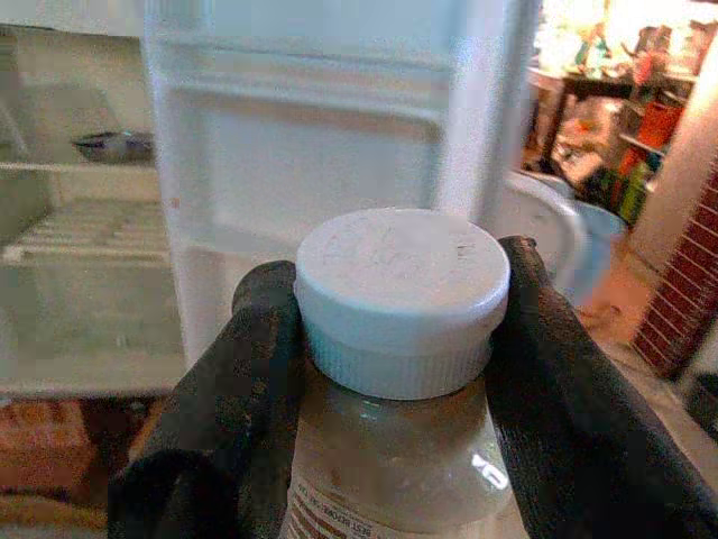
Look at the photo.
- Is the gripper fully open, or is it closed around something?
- The gripper is closed around the white cap of a container.
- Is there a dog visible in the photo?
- No, there is no dog.
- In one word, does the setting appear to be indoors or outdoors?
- Indoors
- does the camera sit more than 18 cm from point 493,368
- No.
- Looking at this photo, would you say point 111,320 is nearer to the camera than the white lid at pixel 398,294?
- No.
